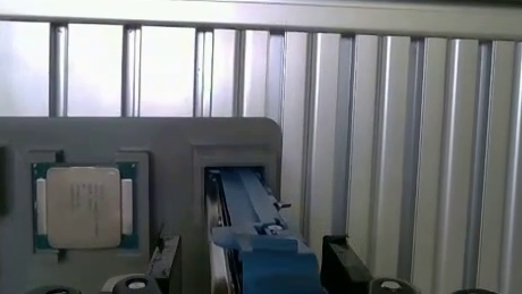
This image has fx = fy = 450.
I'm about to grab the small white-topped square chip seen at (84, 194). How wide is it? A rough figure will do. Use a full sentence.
To fit around the small white-topped square chip seen at (84, 194), the fingers should spread 0.04 metres.
